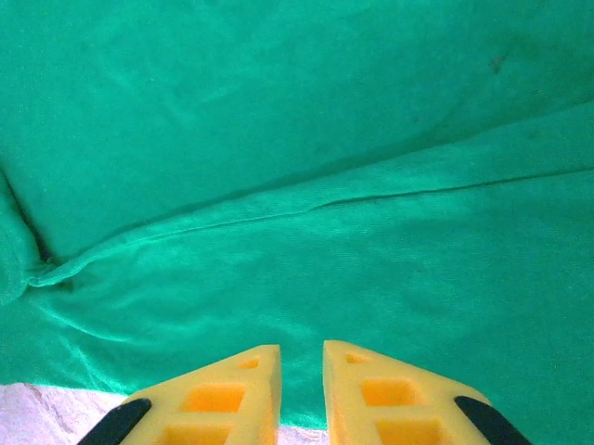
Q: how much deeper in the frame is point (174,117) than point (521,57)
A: 9 centimeters
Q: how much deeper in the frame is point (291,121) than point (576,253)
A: 5 centimeters
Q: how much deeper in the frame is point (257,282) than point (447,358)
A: 5 centimeters
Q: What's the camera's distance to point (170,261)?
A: 22 centimeters
